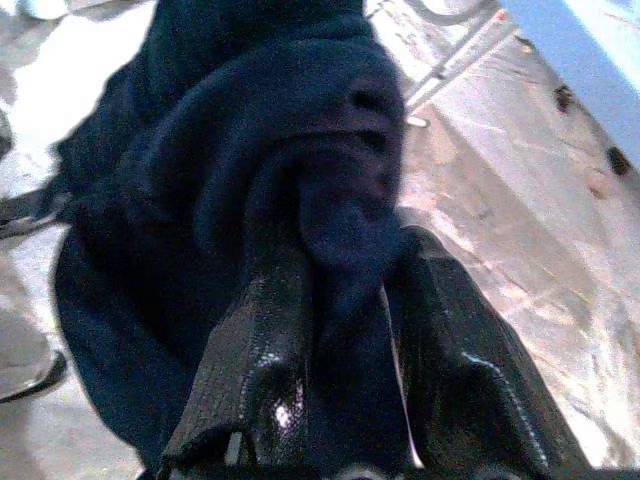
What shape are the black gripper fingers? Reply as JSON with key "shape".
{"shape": "long and narrow"}
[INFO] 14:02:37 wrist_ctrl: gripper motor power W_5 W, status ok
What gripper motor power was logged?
The logged gripper motor power was W_5 W.
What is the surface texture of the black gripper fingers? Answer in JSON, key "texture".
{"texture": "grainy, slightly shiny"}
What's the distance from my viewpoint to the spot at [296, 440], in millimeters? A rough figure will do.
63
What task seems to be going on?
Picking up or handling dark fabric
I want to know how far the spot at [458, 286] is from the garment located at [251, 180]. (in millimeters) A rough figure will do.
47
Can you tell how far the garment located at [251, 180] is from the camera, in millimeters? A rough figure will do.
87
Depth reading at the spot at [458, 286], in millimeters? A rough figure will do.
72
